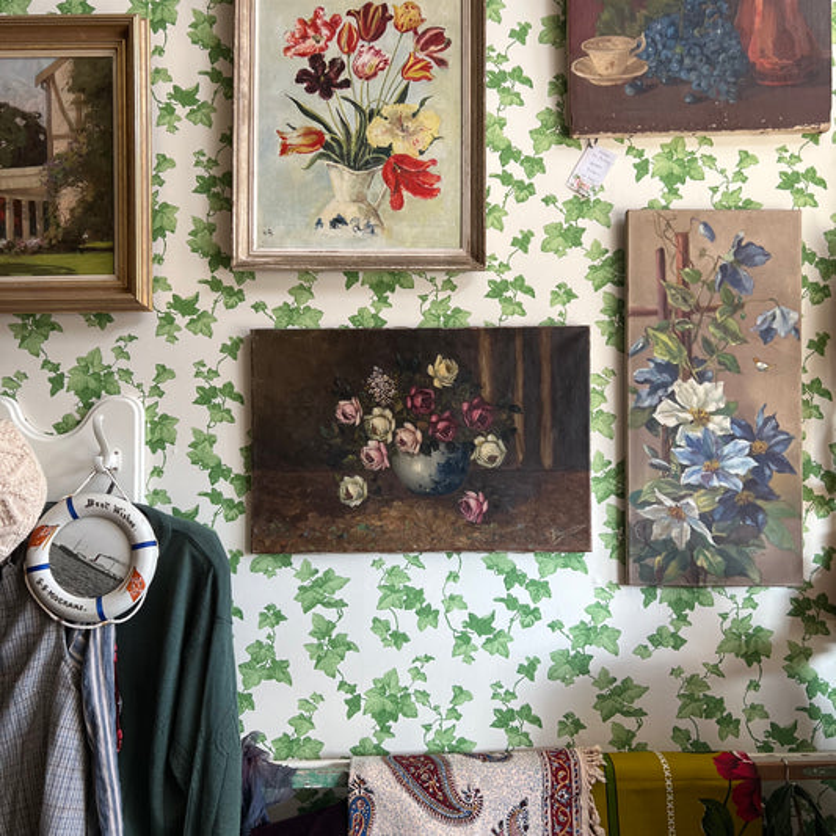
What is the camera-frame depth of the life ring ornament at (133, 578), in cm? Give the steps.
Edges: (91, 493), (91, 628)
Actual span across the line of sight ≈ 22.8 cm
Span in the image = 628 - 493 = 135 px
Focal length ≈ 820 px
Depth = focal length * actual span / span in the image = 820 * 22.8 / 135 = 138.5 cm
